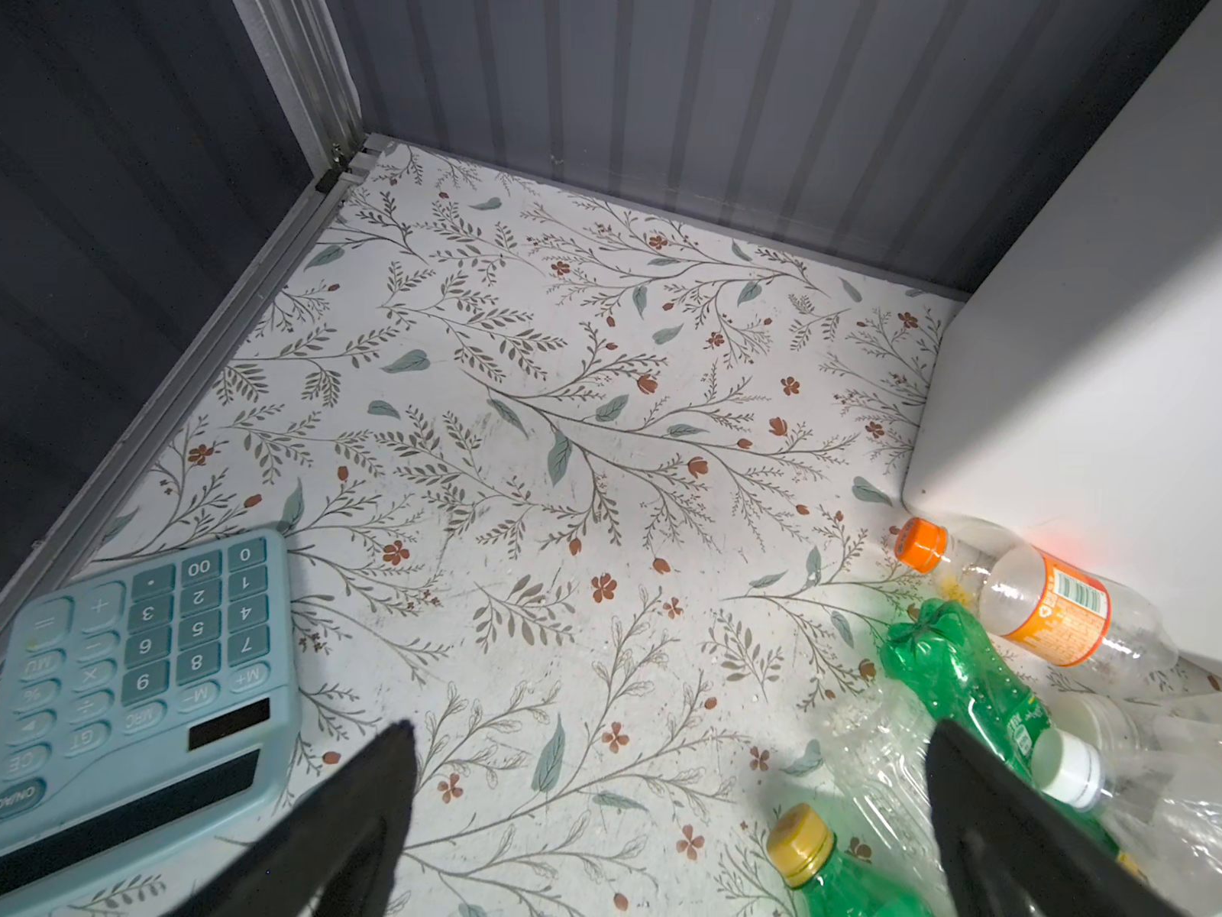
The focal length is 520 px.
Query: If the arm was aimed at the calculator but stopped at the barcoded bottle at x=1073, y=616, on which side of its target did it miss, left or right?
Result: Right.
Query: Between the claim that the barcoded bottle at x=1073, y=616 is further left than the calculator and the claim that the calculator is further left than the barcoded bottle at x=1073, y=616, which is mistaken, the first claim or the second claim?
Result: The first claim.
